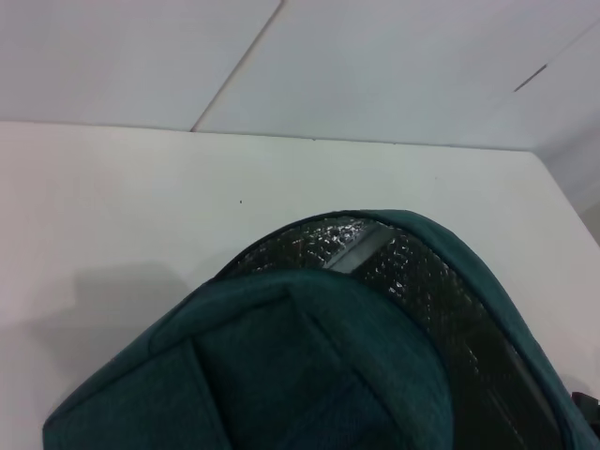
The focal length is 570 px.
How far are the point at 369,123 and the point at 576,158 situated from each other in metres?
0.613

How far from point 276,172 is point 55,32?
0.721 ft

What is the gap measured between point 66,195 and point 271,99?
7.21 inches

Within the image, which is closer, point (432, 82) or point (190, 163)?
point (190, 163)

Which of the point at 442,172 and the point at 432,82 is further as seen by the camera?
the point at 442,172

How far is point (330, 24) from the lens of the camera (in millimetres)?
408

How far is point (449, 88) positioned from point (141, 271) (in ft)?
1.215

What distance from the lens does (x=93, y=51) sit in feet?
1.117

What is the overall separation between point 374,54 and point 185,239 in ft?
0.709

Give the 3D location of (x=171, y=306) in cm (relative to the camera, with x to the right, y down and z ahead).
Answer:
(-7.8, 5.0, 36.2)

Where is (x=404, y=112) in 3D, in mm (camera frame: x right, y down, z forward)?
(112, -117, 584)

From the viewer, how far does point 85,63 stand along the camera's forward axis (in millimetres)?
347

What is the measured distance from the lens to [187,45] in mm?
367

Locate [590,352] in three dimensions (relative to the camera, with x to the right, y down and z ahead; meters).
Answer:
(0.345, 0.145, 0.674)

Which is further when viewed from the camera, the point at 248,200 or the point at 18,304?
the point at 248,200

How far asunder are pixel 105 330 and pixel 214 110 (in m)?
0.196

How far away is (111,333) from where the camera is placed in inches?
12.92

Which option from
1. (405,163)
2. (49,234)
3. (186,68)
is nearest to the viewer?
(49,234)

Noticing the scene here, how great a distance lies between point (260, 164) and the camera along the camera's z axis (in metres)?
0.488

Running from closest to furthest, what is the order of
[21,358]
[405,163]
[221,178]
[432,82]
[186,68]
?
[21,358] < [186,68] < [221,178] < [432,82] < [405,163]

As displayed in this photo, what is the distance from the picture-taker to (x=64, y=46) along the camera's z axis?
0.329 m

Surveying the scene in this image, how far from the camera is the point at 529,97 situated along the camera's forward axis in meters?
0.683

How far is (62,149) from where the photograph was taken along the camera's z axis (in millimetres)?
374
